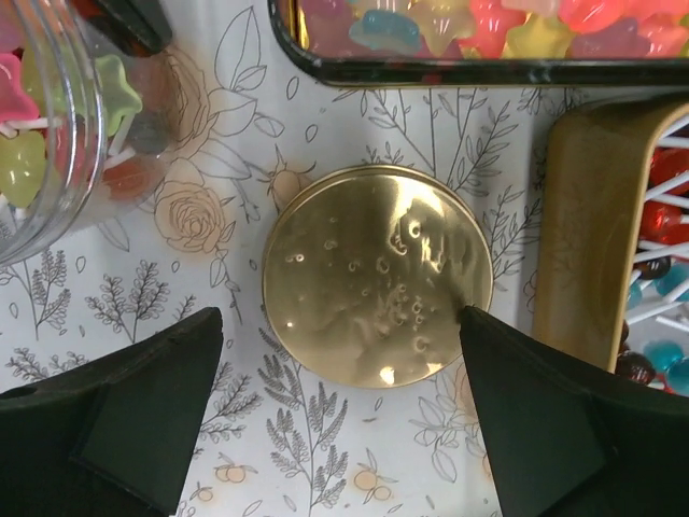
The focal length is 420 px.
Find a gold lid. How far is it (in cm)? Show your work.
Location: (377, 257)
Edge pixels: (263, 276), (491, 276)
Span in pixels = 491 - 263 = 228 px
Real span ≈ 8.0 cm
Distance from the camera = focal length × real span / span in pixels = 420 × 8.0 / 228 = 14.7 cm
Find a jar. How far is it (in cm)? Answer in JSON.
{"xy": [89, 88], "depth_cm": 9.3}
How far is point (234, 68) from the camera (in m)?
0.138
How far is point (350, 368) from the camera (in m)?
0.159
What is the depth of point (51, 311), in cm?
16.8
